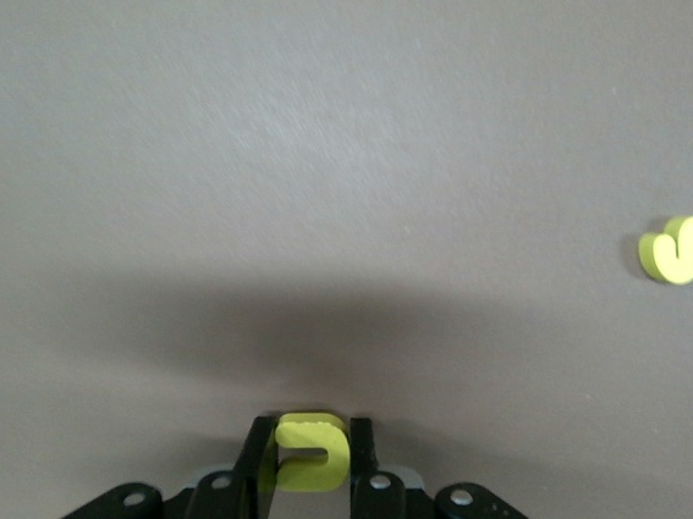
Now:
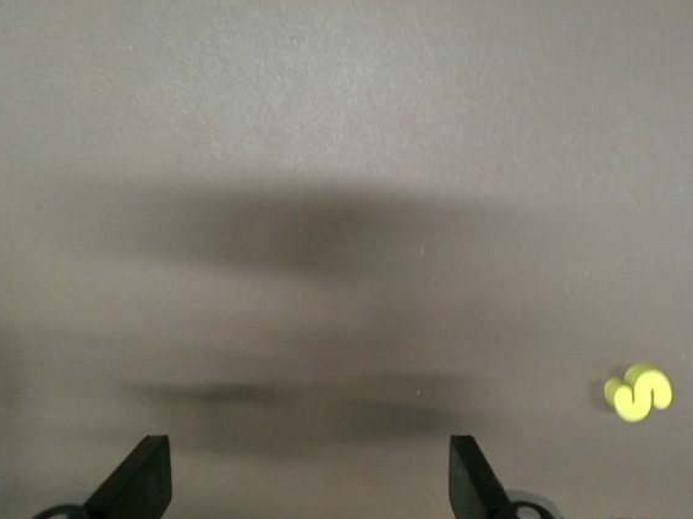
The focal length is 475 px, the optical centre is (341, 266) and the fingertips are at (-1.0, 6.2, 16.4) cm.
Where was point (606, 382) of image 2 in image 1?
[640, 238]
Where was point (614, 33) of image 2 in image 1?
out of view
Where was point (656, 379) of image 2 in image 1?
out of view
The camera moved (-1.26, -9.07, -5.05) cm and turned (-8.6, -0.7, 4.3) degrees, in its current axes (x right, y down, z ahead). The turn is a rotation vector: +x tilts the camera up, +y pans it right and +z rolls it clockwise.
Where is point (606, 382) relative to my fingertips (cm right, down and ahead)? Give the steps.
Match in image 1: (640, 238)
Lens distortion: small
With the camera's turn undone = (640, 238) rotated by (8.6, 0.7, -4.3) degrees = (650, 141)
Disparity in y = 141 - 382 = -241 px
Pixels from centre = 141 - 266 = -125 px
Depth = (focal length × move down - pixels from centre × move ahead) / disparity = (475 × (-9.07) - (-125) × (-5.05)) / (-241) = (-4308.25 - 631.25) / (-241) = -4939.5 / (-241) = 20.5 cm
Right of the camera ≈ 11.6 cm
Down from the camera ≈ 5.1 cm
From the fingertips = (right, down, depth) - fingertips = (11.6, 5.1, 20.5) - (-1.0, 6.2, 16.4) = (12.6, -1.1, 4.1) cm
Between the fingers? no
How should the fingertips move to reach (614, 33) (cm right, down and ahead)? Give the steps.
Match in image 1: out of view, so can't triangulate
Depth ≈ 17.4 cm
Right of the camera ≈ 10.1 cm
Down from the camera ≈ -8.7 cm
From the fingertips = (right, down, depth) - fingertips = (10.1, -8.7, 17.4) - (-1.0, 6.2, 16.4) = (11.1, -14.9, 1.0) cm
Between the fingers? no
